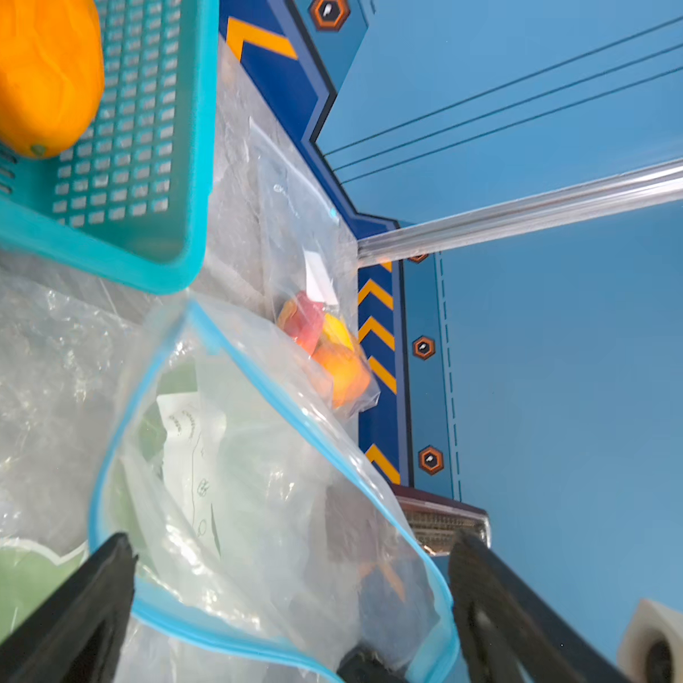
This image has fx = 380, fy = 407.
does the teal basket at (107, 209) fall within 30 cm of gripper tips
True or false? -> true
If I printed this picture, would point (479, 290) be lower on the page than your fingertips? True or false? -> false
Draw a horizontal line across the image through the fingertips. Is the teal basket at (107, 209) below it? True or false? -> false
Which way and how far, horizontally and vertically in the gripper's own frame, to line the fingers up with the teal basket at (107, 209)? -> left: 10.4 cm and up: 5.0 cm
